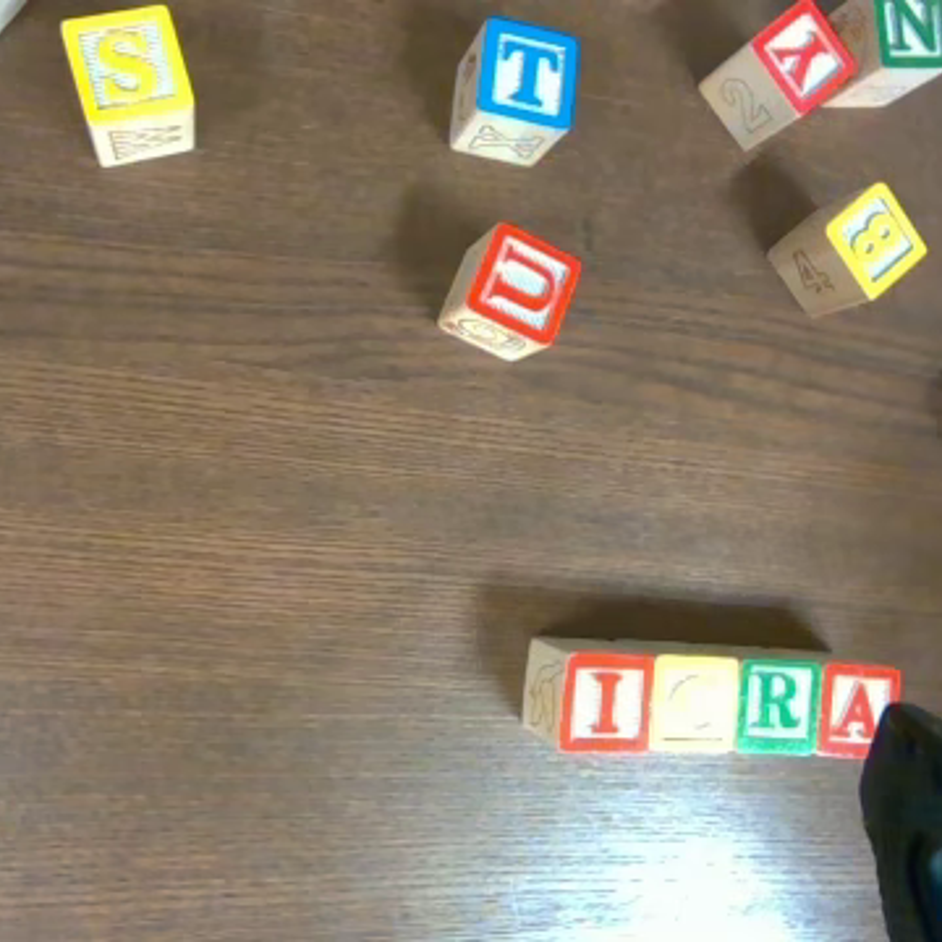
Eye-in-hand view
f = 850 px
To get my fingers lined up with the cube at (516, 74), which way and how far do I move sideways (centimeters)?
Roughly 4 centimeters right for the cube at (516, 74).
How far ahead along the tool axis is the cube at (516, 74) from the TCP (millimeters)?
About 216 millimeters along the axis.
